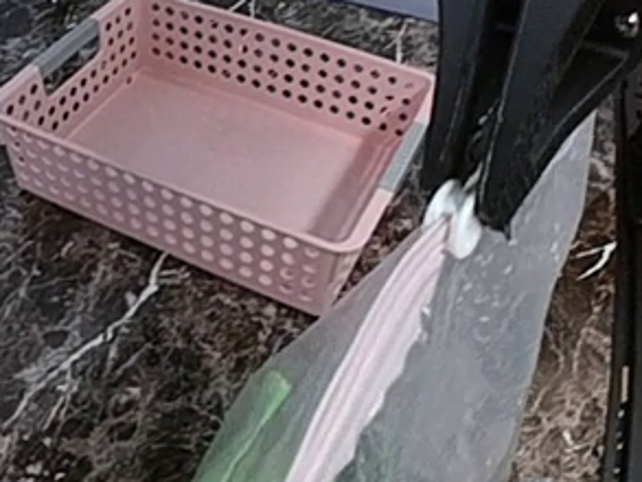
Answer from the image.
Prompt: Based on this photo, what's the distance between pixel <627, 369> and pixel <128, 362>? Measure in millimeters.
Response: It's about 351 millimeters.

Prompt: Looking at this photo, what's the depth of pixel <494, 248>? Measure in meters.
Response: Around 0.185 meters.

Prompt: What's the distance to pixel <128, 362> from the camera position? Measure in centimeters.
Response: Pixel <128, 362> sits about 47.5 centimeters away.

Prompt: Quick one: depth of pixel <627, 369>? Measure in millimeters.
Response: I'd estimate 517 millimeters.

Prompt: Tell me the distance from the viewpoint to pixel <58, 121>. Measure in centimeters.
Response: 58.8 centimeters or so.

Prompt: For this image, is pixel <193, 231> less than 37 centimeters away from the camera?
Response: no

